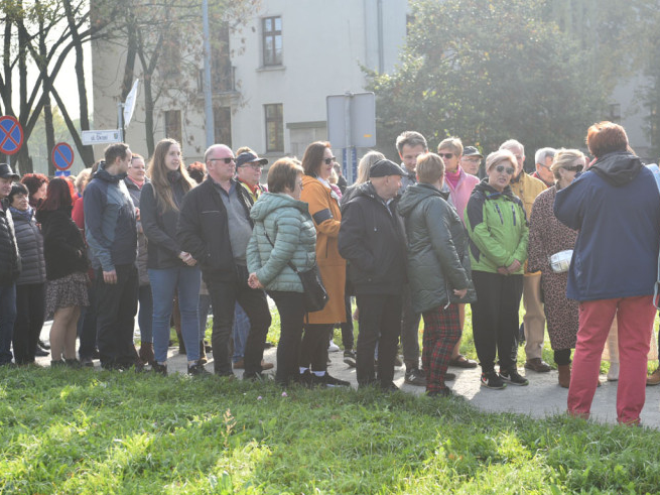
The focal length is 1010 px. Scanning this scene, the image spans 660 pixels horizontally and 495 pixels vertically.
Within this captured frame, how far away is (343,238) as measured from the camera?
780cm

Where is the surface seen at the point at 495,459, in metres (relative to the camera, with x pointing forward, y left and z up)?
(5.86, -0.96, -1.23)

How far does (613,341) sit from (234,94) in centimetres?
3557

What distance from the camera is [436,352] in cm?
794

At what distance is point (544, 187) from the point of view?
982 cm

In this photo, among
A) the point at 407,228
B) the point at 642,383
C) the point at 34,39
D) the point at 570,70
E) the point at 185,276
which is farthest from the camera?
the point at 34,39

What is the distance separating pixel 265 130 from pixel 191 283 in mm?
33960

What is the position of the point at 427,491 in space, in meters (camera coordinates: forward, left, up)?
(5.27, -0.51, -1.27)

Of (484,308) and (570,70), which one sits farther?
(570,70)

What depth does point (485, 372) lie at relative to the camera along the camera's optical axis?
865 centimetres

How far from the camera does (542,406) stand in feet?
25.4

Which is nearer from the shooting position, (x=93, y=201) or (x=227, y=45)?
(x=93, y=201)

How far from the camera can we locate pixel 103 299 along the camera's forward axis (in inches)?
377

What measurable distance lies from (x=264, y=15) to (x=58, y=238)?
3403cm

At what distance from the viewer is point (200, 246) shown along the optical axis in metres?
8.53

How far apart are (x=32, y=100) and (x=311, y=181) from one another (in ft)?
91.7

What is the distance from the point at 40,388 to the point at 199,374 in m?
1.34

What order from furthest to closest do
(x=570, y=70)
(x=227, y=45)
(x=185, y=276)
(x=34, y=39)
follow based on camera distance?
(x=227, y=45) > (x=34, y=39) > (x=570, y=70) > (x=185, y=276)

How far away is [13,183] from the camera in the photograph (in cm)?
1011

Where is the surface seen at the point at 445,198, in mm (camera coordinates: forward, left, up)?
(8133, -940, 400)

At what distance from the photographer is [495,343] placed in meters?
8.62

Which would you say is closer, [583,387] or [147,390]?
[583,387]

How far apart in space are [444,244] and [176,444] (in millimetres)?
2565
